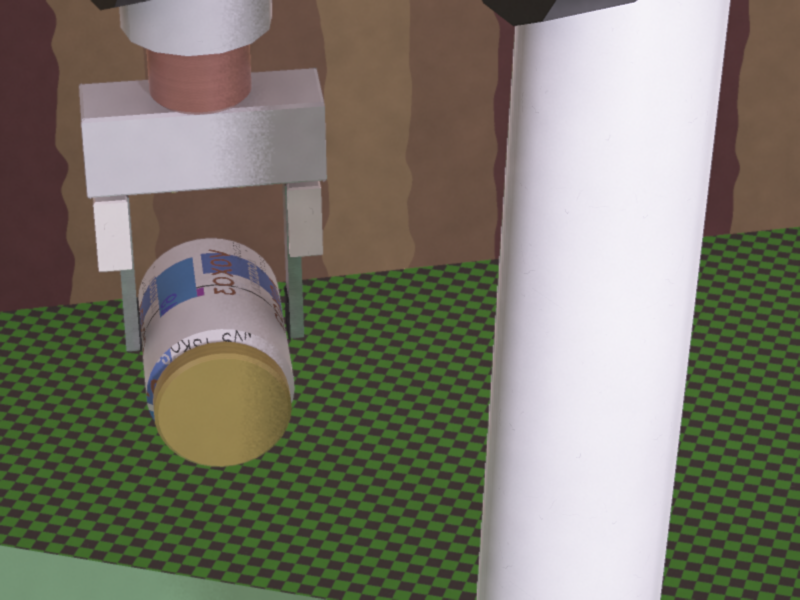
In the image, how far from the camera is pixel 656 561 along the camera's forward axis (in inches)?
43.02

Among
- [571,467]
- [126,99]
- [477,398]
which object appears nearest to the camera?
[571,467]

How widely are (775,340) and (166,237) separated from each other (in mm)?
783

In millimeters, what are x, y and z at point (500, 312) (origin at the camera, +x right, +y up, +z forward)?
(38, -5, 1036)

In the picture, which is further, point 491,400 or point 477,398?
point 477,398

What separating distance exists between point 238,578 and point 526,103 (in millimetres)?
2031

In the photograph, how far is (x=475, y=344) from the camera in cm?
339.9

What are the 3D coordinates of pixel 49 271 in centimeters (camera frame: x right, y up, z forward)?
(-44.7, 3.6, 346.2)

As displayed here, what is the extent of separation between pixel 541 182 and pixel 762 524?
2.116m

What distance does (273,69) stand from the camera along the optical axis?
11.128ft

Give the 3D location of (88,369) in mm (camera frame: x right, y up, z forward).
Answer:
(-384, -86, 3349)

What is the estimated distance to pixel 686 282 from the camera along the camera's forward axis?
1.014 metres

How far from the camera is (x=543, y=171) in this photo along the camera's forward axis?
3.216 ft

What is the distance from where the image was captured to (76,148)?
11.112 feet

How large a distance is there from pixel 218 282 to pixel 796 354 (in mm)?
2017

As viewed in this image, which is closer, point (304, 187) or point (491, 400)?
point (491, 400)

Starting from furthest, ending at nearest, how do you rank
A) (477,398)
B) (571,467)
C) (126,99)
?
(477,398) → (126,99) → (571,467)

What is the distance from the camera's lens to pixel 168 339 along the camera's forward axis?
141.7 cm

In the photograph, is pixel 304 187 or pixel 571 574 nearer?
pixel 571 574

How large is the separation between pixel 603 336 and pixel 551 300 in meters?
0.024

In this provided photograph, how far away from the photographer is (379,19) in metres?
3.389

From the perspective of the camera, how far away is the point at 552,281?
100.2 centimetres

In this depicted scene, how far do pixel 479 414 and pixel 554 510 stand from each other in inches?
86.55
